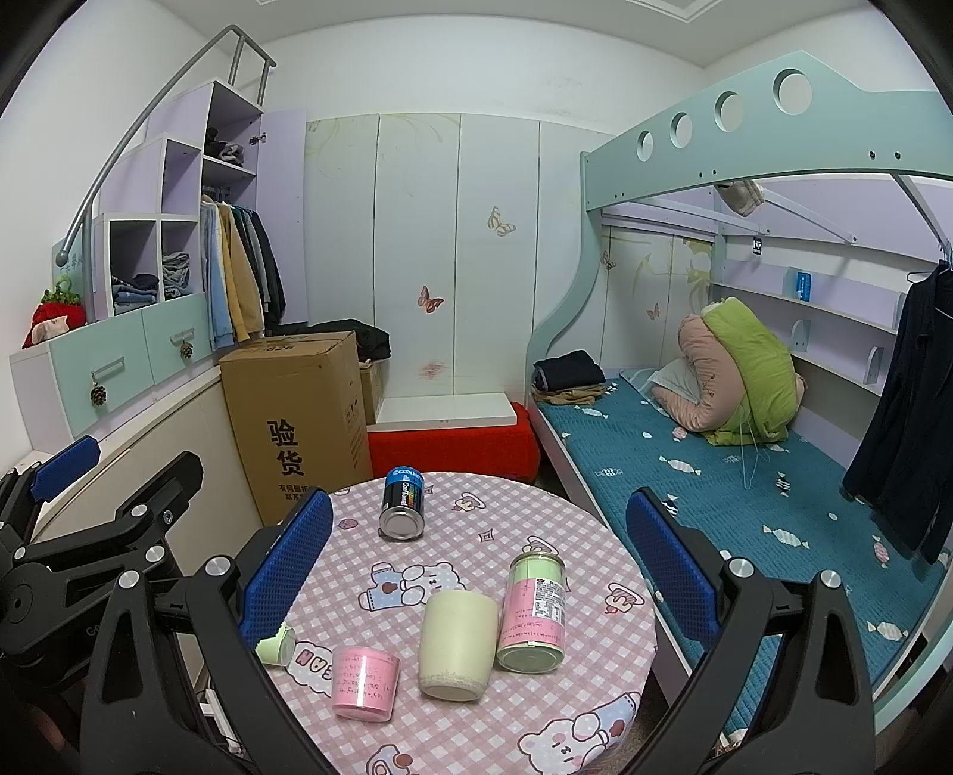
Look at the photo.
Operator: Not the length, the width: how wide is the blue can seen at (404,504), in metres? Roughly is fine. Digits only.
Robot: 0.06
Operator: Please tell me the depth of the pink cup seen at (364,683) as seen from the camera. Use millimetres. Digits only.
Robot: 241
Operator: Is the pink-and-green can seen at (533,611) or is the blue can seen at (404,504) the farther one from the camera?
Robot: blue can
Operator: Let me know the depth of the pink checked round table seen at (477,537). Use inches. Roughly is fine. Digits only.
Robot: 20
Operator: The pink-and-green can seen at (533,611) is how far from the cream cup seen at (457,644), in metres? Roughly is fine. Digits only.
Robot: 0.08
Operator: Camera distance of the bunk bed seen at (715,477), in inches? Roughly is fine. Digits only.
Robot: 41
